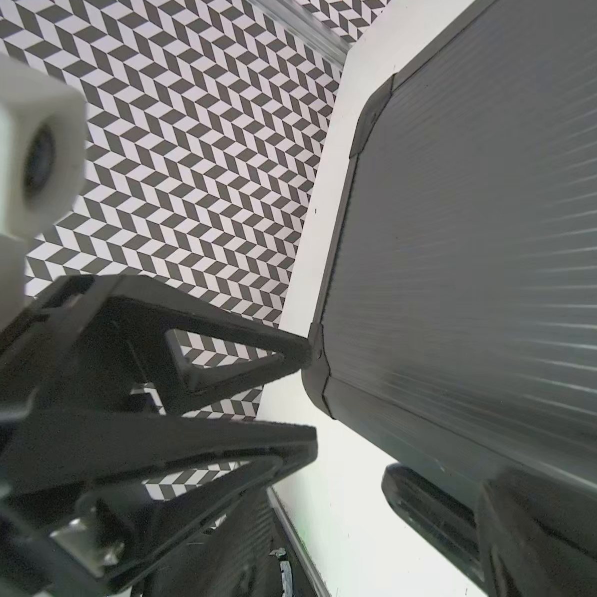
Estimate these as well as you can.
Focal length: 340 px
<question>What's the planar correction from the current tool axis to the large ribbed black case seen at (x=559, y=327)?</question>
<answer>Right by 6.7 cm, then up by 3.7 cm.</answer>
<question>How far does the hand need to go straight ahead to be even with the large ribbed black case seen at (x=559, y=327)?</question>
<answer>2.5 cm.</answer>
